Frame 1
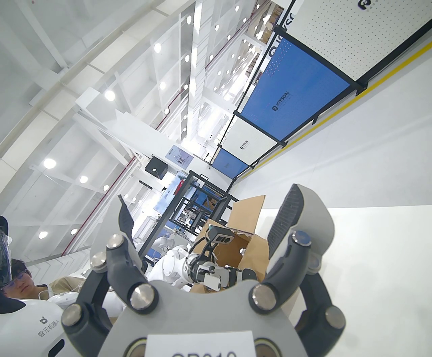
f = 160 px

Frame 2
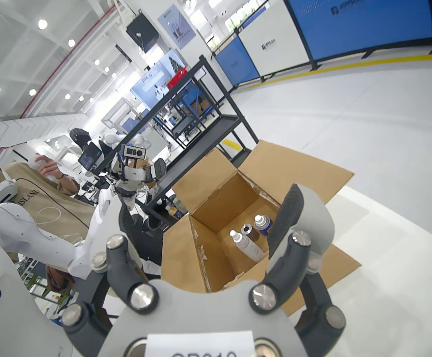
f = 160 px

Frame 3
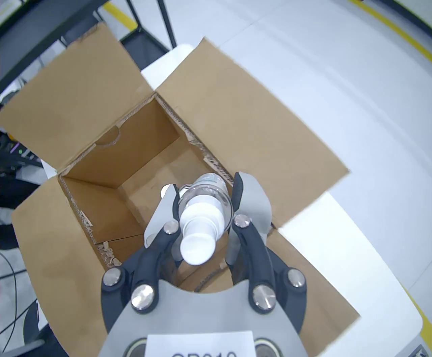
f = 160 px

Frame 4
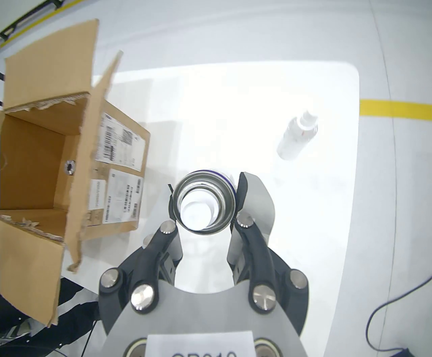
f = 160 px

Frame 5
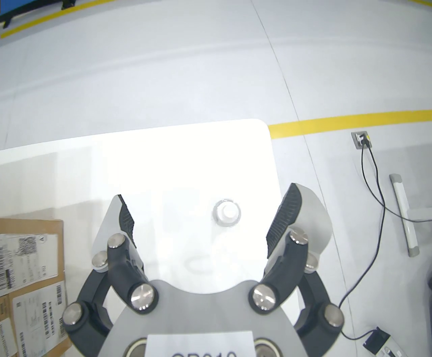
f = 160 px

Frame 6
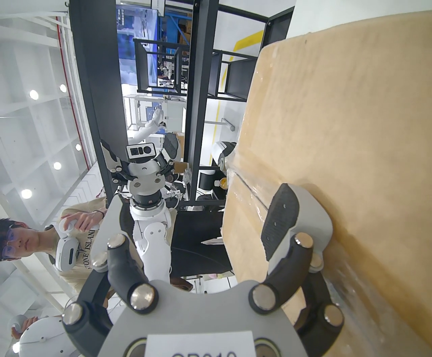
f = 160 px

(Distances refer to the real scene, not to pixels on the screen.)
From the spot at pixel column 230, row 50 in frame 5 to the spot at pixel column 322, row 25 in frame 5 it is 830 millimeters.
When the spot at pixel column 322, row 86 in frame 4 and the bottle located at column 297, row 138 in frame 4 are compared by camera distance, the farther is the spot at pixel column 322, row 86 in frame 4.
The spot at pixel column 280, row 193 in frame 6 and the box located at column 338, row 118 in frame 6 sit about 50 millimeters from each other.
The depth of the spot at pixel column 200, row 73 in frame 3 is 264 millimeters.
